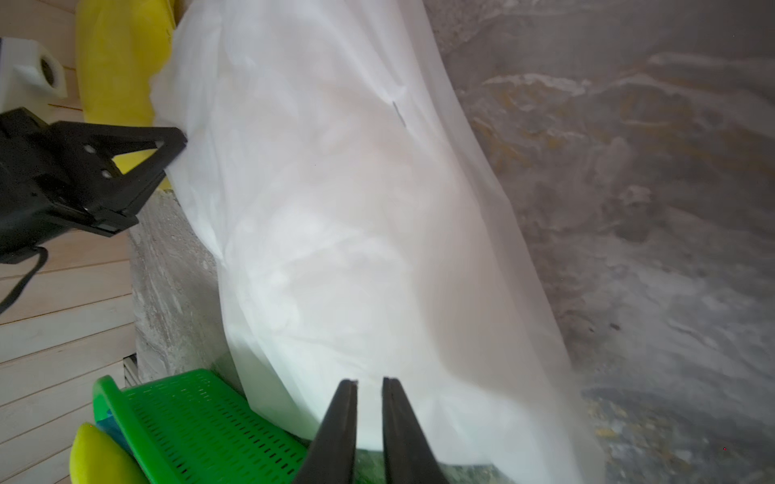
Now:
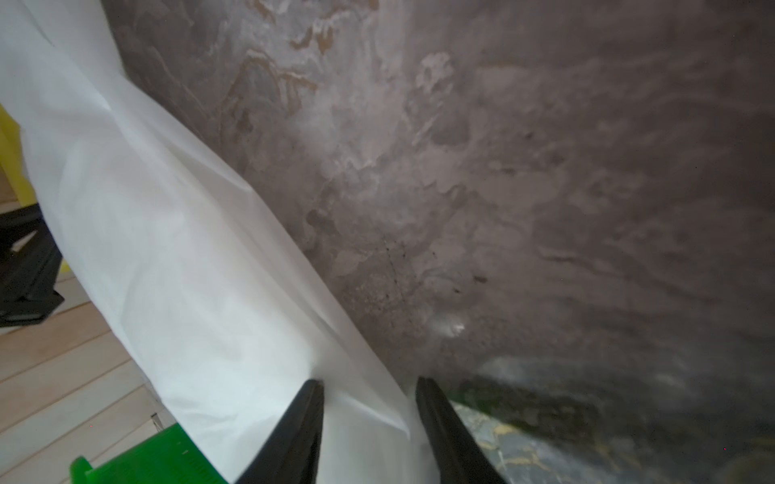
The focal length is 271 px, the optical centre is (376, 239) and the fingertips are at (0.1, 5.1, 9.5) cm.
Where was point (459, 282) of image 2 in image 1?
[596, 325]
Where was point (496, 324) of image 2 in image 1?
[615, 359]
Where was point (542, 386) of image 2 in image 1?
[635, 406]
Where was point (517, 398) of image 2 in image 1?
[611, 411]
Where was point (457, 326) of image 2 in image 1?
[581, 353]
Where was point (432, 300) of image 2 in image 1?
[567, 331]
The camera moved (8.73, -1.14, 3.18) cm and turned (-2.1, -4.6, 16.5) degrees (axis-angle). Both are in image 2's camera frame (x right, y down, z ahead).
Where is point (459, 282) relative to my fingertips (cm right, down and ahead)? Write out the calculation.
Same point in image 1: (596, 325)
Lens distortion: small
With the camera's turn undone = (596, 325) rotated by (2.1, 4.6, -16.5) degrees = (648, 247)
Shift in x = 648 - 459 = 189 px
Pixels from centre = 648 - 376 = 272 px
Depth = (focal length * move right - pixels from centre * move ahead) / shift = (271 * 8.73 - 272 * 3.18) / 189 = (2365.83 - 864.96) / 189 = 1500.87 / 189 = 7.9 cm
Right of the camera = (x - centre x) * depth / focal length = (459 - 376) * 7.9 / 271 = 2.4 cm
Down from the camera = (y - centre y) * depth / focal length = (282 - 239) * 7.9 / 271 = 1.3 cm
Offset = (right, down, depth) - fingertips = (2.4, 1.3, 7.9) - (0.1, 5.1, 9.5) = (2.3, -3.8, -1.6) cm
Between the fingers? no
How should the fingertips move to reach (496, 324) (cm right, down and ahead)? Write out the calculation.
Same point in image 1: (615, 359)
Lens distortion: small
With the camera's turn undone = (615, 359) rotated by (2.1, 4.6, -16.5) degrees = (679, 276)
Shift in x = 679 - 496 = 183 px
Pixels from centre = 679 - 376 = 303 px
Depth = (focal length * move right - pixels from centre * move ahead) / shift = (271 * 8.73 - 303 * 3.18) / 183 = (2365.83 - 963.54) / 183 = 1402.29 / 183 = 7.7 cm
Right of the camera ~ 3.4 cm
Down from the camera ~ 2.2 cm
Offset = (right, down, depth) - fingertips = (3.4, 2.2, 7.7) - (0.1, 5.1, 9.5) = (3.3, -2.9, -1.8) cm
Between the fingers? no
